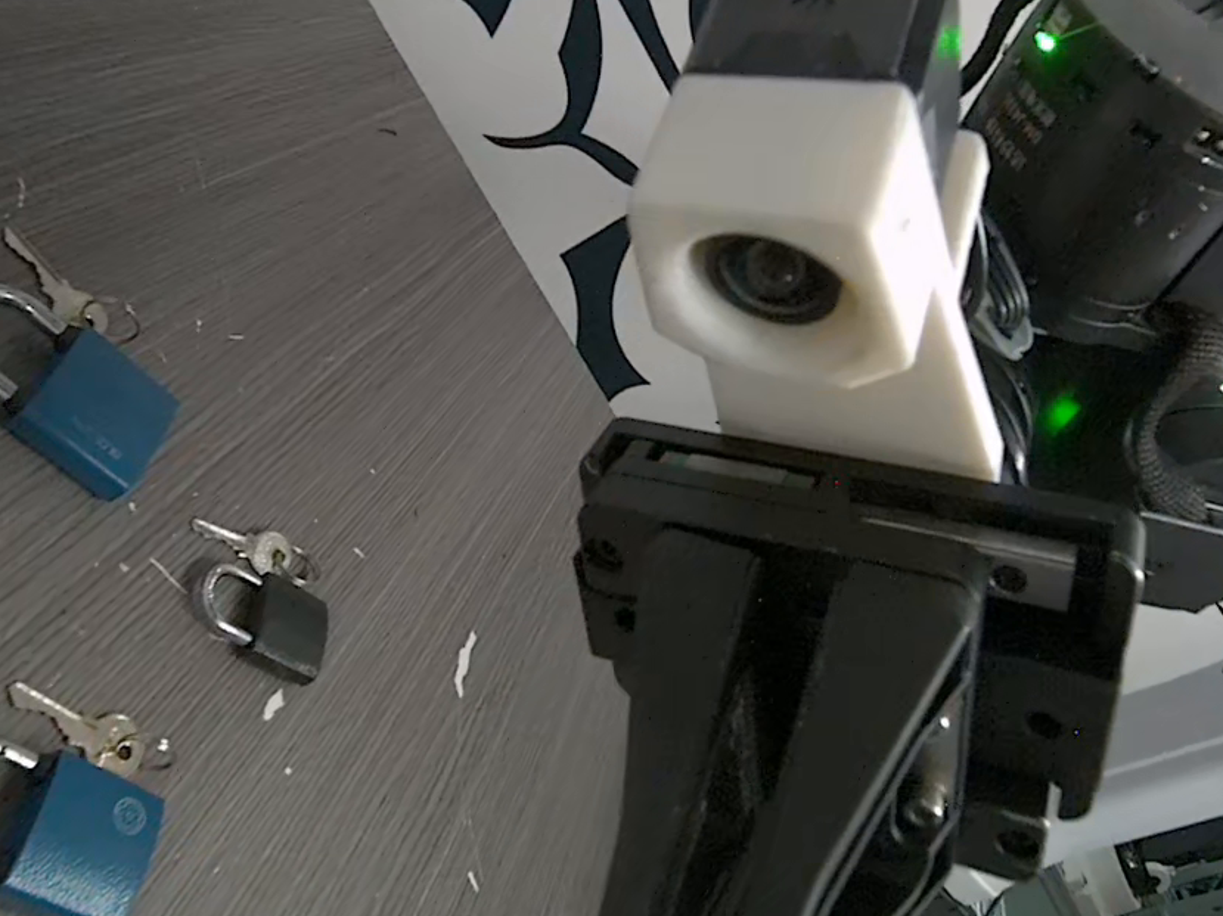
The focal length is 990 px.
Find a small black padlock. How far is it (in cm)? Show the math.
Location: (282, 636)
Edges: (207, 573), (324, 653)
Size in pixels = √((324 - 207)² + (653 - 573)²) = 142 px
Actual size ≈ 4.9 cm
Distance = focal length · actual size / size in pixels = 990 · 4.9 / 142 = 34.2 cm
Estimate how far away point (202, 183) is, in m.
0.430
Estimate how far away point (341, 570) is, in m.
0.414
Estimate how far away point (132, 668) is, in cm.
31.5
